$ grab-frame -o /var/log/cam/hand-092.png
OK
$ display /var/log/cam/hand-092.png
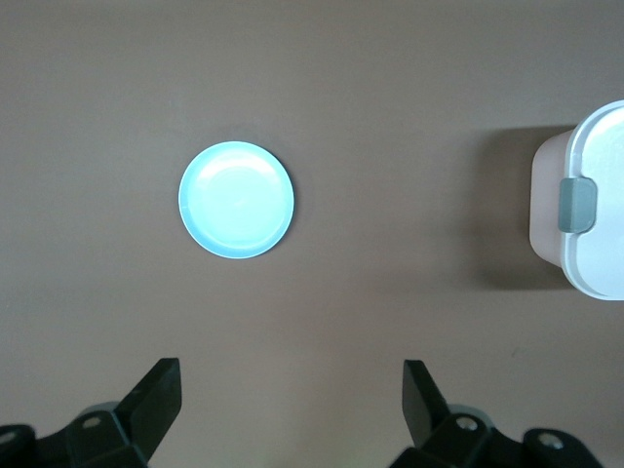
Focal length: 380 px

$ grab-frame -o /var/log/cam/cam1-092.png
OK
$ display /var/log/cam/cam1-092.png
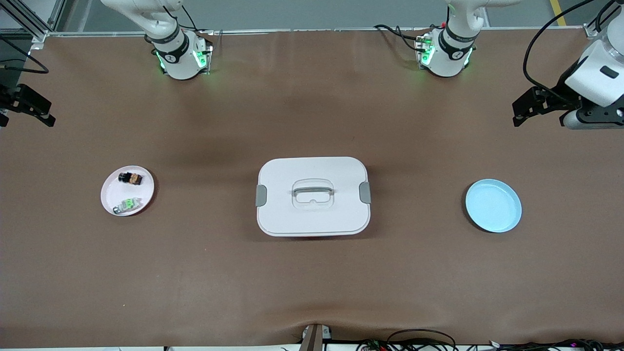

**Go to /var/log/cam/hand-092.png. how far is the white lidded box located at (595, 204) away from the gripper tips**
Estimated at 446mm.

